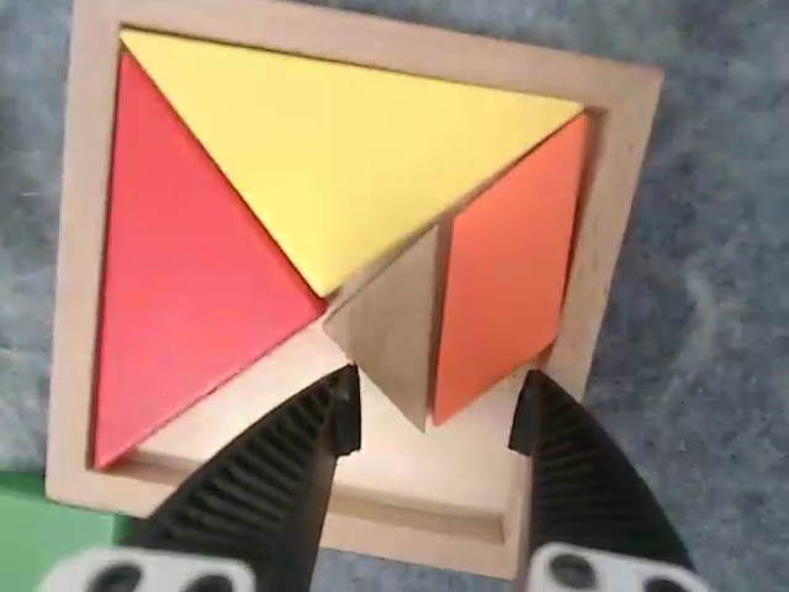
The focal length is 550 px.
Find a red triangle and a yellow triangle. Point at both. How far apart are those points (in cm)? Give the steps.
Red triangle: at (204, 292), depth: about 12.3 cm
Yellow triangle: at (343, 154), depth: about 11.6 cm
Gap in the image plane: about 4.3 cm
Depth gap = 12.3 - 11.6 = 0.7 cm
Distance = sqrt(gap in the image plane^2 + depth gap^2) = sqrt(4.3^2 + 0.7^2) = 4.4 cm
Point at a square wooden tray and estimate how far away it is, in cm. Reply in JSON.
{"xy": [407, 505], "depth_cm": 14.1}
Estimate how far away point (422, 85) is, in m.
0.113
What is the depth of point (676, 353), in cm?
13.2
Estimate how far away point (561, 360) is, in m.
0.124
